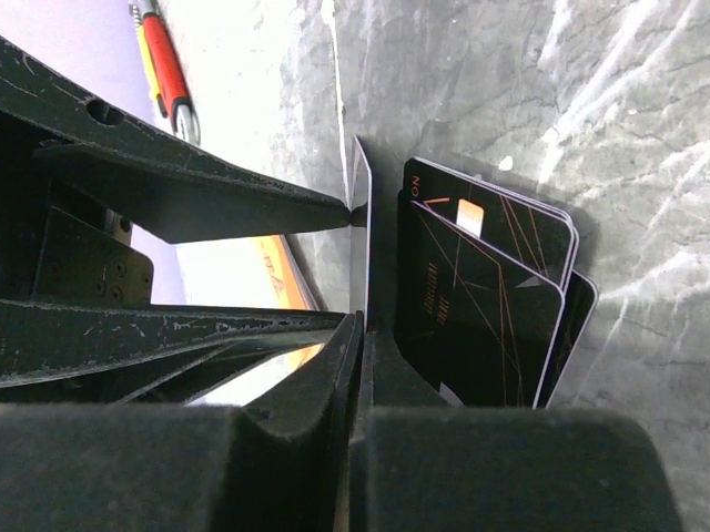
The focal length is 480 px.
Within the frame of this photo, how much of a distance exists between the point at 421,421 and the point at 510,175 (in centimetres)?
8.3

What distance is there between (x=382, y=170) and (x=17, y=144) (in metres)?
0.100

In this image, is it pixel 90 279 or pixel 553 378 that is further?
pixel 90 279

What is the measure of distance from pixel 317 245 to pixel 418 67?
101 mm

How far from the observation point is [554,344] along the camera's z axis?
0.095m

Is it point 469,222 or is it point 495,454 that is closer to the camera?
point 495,454

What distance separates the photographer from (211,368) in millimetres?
167

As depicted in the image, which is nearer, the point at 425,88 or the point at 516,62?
the point at 516,62

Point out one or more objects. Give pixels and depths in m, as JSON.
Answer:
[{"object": "red-handled screwdriver", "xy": [166, 72], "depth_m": 0.392}]

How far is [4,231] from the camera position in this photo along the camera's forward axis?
135mm

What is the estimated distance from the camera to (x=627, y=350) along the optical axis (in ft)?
0.284

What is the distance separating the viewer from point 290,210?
0.539 ft

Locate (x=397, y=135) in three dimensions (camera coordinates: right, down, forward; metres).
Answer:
(0.013, -0.038, 0.140)

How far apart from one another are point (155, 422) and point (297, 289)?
0.189 meters

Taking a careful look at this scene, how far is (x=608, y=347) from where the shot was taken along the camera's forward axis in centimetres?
9.0

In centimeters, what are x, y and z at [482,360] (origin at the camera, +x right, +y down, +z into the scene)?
(3.1, 2.3, 11.4)

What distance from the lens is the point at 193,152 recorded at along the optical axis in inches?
5.85

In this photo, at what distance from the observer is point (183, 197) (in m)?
0.156
